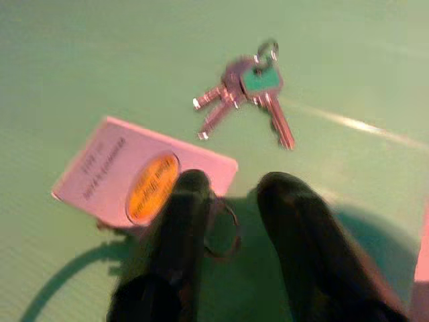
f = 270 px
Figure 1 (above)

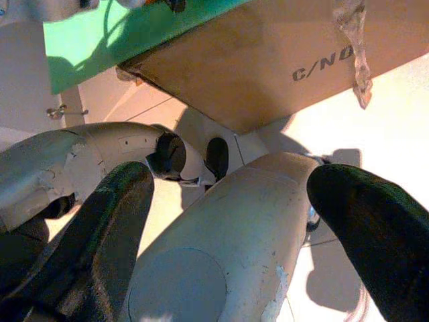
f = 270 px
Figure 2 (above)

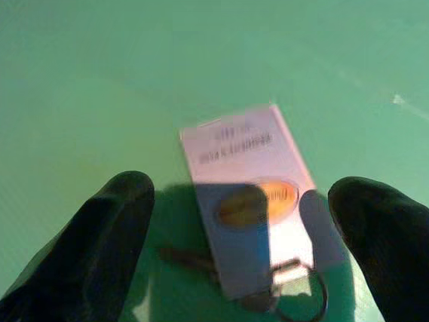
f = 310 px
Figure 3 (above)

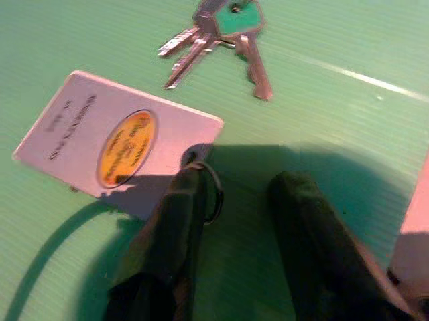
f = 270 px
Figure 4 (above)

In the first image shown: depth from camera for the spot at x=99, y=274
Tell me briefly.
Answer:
115 millimetres from the camera.
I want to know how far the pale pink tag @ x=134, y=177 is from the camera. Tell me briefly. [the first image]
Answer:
129 millimetres, roughly.
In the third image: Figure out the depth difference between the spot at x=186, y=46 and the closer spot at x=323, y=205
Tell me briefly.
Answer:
Roughly 54 millimetres farther from the camera.
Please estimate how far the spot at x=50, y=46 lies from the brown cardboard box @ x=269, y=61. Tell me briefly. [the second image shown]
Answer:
About 294 millimetres, straight-line.
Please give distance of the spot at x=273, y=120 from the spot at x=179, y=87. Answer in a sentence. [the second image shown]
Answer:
That's roughly 352 millimetres.
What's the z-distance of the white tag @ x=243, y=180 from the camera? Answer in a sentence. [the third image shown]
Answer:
The white tag @ x=243, y=180 sits about 129 millimetres away.
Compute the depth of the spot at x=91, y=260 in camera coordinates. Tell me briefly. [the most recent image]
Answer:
Roughly 110 millimetres from the viewpoint.
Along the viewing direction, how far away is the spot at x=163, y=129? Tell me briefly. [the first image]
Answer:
Roughly 140 millimetres from the viewpoint.
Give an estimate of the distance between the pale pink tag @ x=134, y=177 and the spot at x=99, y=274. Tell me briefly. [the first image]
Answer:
Straight line: 44 millimetres.
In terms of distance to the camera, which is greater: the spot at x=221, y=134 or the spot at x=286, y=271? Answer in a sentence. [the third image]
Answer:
The more distant is the spot at x=221, y=134.
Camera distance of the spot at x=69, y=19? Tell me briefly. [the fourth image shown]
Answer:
143 millimetres or so.
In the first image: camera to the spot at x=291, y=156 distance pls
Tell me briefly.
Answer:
Approximately 127 millimetres.
